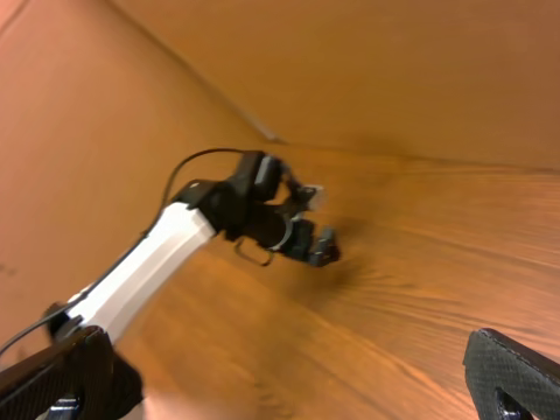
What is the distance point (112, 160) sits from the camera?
937 millimetres

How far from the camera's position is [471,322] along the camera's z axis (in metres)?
0.55

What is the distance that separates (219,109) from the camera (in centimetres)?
106.6

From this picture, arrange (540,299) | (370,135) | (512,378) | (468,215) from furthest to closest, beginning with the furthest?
1. (370,135)
2. (468,215)
3. (540,299)
4. (512,378)

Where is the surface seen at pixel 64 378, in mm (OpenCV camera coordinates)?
(-43, 34, 77)

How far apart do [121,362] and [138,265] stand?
11.0cm

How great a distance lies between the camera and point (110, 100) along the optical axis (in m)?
0.90

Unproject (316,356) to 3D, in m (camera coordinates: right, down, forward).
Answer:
(0.066, 0.260, 0.671)

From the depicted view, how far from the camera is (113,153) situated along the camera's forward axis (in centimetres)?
93.5

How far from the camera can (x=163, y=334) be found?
38.28 inches

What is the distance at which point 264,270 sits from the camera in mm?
875

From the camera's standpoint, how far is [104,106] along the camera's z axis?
900mm

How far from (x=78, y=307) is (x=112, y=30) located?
2.312ft

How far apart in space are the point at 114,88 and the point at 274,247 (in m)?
0.60

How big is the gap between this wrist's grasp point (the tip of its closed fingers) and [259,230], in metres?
0.47

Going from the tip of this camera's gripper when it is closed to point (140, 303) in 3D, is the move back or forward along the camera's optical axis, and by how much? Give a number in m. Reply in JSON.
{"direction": "forward", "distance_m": 0.361}

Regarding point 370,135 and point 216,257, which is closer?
point 370,135

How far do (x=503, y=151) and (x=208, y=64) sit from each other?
2.121ft

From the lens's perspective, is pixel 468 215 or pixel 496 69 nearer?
pixel 496 69

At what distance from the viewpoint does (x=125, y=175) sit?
96.4cm

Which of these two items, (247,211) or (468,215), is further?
(468,215)

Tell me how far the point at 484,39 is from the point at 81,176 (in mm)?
865

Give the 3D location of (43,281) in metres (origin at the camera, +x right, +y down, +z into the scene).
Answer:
(-0.571, 0.173, 0.921)

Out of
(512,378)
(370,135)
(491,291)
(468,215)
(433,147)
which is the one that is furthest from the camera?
(370,135)

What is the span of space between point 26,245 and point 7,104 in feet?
1.03

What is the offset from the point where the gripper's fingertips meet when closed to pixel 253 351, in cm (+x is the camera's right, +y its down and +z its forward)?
(-5.4, 25.0, 66.8)

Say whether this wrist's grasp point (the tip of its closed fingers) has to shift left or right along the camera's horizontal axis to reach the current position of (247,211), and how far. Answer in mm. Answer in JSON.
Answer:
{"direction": "left", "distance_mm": 47}
